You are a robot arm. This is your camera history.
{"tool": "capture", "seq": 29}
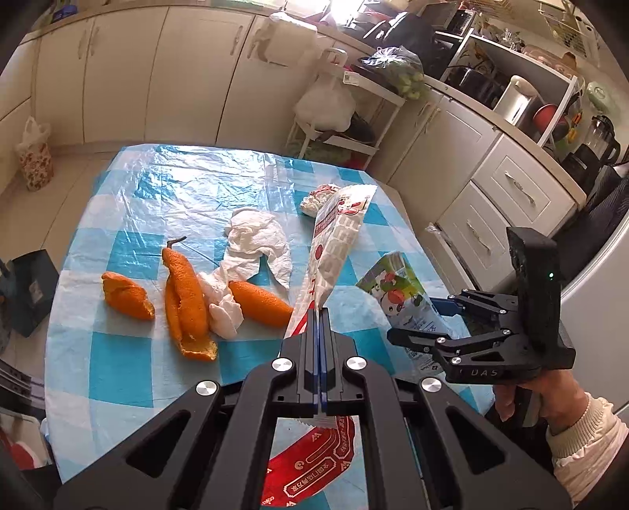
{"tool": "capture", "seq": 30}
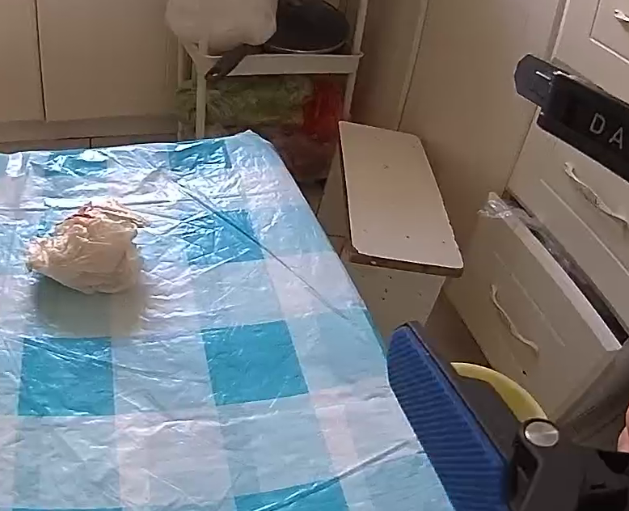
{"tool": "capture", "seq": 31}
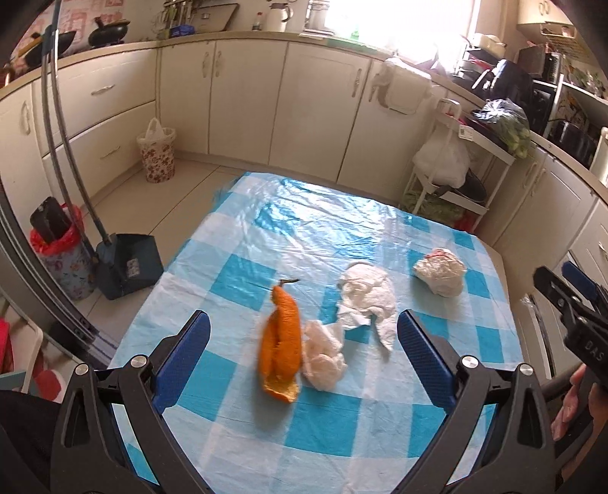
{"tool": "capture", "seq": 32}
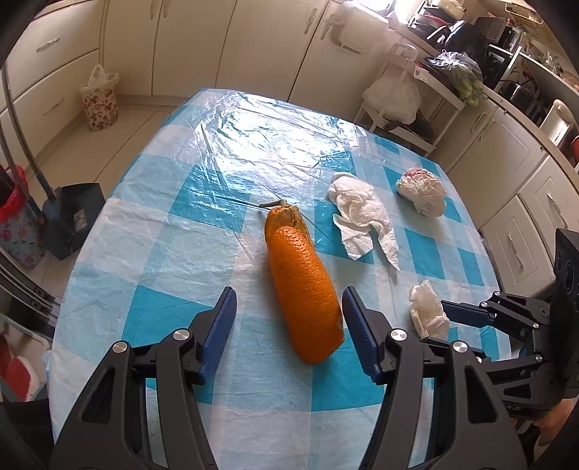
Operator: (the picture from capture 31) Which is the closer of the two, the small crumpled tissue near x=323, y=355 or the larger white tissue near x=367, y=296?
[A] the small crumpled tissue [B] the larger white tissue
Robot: A
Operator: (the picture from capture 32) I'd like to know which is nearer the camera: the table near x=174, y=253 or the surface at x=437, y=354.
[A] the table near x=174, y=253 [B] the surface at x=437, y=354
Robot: B
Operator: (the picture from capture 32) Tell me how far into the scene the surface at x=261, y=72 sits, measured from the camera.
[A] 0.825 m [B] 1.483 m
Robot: A
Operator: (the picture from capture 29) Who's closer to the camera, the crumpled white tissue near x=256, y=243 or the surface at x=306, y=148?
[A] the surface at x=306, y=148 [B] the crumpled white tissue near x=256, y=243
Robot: B
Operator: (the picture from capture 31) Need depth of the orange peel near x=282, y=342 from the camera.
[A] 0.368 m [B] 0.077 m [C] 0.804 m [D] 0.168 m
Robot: D
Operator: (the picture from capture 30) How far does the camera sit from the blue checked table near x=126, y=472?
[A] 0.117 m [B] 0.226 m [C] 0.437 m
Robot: B
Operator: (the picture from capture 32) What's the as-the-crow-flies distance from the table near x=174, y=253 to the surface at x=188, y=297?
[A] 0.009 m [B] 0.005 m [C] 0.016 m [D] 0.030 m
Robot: D
